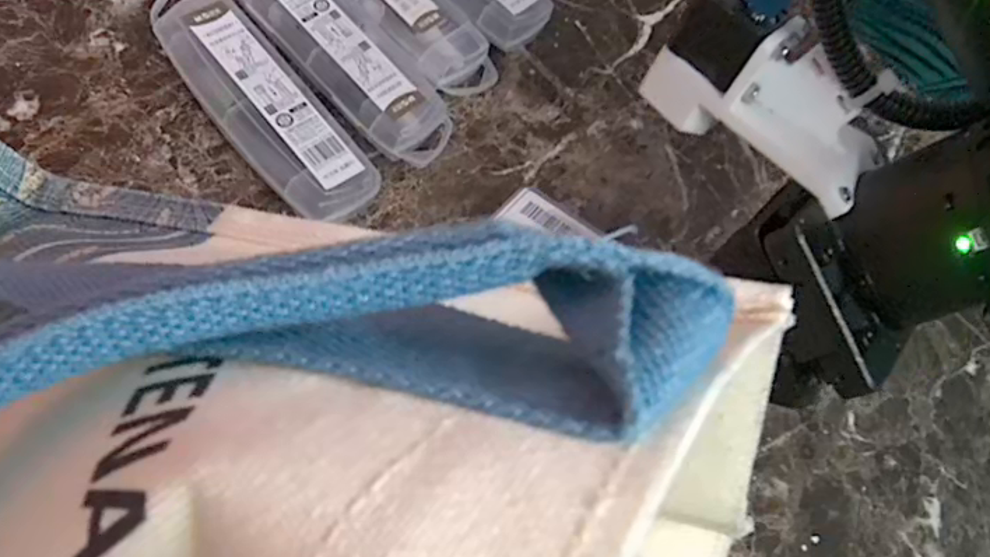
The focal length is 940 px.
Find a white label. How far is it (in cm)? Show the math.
Position in the image: (231, 39)
Edges: (213, 20), (347, 180)
Size in the image = √((347 - 213)² + (180 - 20)²) = 209 px
Real size ≈ 10.0 cm
Distance from the camera = focal length × real size / size in the image = 940 × 10.0 / 209 = 45.0 cm
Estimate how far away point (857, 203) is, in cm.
32.5
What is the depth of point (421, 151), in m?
0.480
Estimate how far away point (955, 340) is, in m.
0.514
